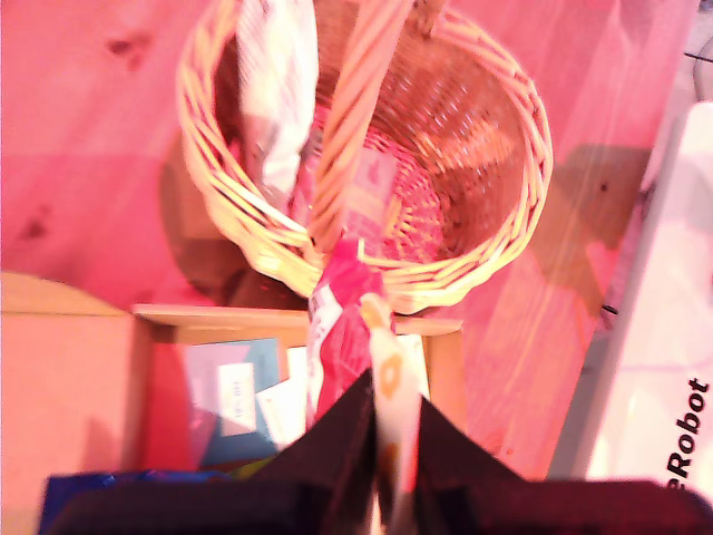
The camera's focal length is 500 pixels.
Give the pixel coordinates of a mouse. not in the image
